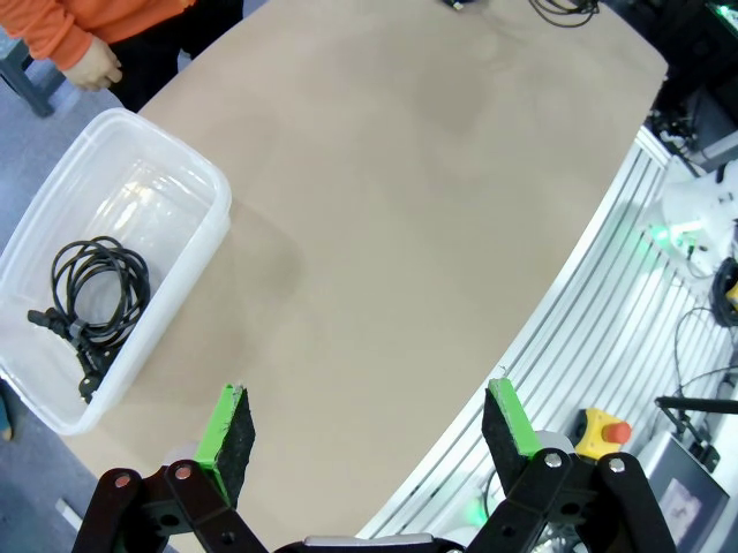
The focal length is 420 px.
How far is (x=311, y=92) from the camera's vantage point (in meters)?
0.528

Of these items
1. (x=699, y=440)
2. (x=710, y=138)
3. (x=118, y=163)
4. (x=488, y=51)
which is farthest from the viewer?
(x=710, y=138)

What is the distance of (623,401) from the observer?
0.664 metres

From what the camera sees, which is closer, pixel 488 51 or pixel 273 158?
pixel 273 158

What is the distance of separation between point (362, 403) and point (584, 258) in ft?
1.596

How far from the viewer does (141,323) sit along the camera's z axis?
0.361m

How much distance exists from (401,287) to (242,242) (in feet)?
0.660

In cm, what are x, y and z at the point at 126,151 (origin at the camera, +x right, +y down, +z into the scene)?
(-30.2, -16.6, 44.6)

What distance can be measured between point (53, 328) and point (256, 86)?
416 millimetres

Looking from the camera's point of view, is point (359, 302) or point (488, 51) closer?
point (359, 302)

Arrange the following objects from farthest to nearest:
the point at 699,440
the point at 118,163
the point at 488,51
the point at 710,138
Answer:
1. the point at 710,138
2. the point at 699,440
3. the point at 488,51
4. the point at 118,163

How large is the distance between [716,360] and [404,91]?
879 millimetres

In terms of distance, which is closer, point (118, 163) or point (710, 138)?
point (118, 163)

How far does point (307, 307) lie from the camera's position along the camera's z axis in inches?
19.26

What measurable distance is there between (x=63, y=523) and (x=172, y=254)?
1.552 meters

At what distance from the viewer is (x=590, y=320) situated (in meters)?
0.676

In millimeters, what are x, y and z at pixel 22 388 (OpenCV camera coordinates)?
(-382, 116, 339)

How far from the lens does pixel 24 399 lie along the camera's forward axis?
331 millimetres

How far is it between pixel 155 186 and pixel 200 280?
0.142 metres

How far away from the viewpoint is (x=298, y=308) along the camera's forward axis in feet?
1.602

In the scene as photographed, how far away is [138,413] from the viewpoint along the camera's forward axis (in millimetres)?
452

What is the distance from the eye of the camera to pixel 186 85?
1.688 feet

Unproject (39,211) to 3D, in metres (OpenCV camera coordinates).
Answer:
(-0.377, -0.084, 0.371)
